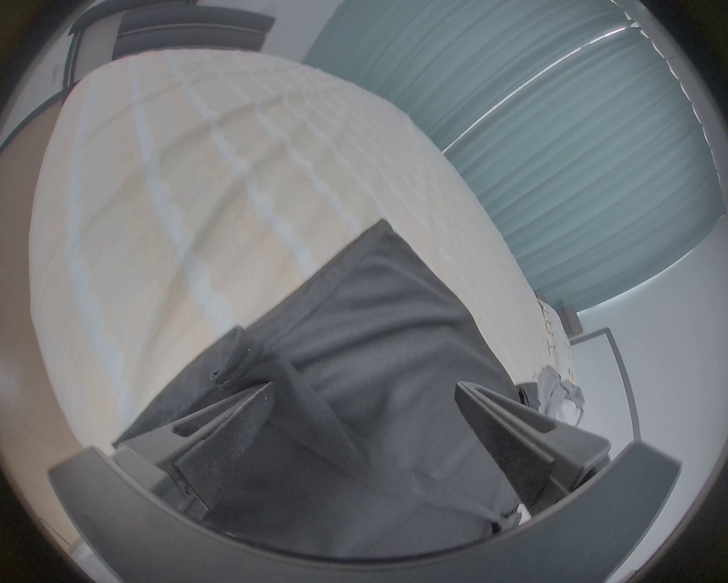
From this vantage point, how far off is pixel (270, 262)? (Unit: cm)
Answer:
13.7 cm
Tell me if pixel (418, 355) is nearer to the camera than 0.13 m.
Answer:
no
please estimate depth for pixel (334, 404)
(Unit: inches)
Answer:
4.7 in
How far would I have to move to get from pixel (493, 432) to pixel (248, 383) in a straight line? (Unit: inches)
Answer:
4.6 in
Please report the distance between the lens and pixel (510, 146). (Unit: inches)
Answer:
36.0 in
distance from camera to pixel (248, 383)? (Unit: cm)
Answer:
9.2 cm
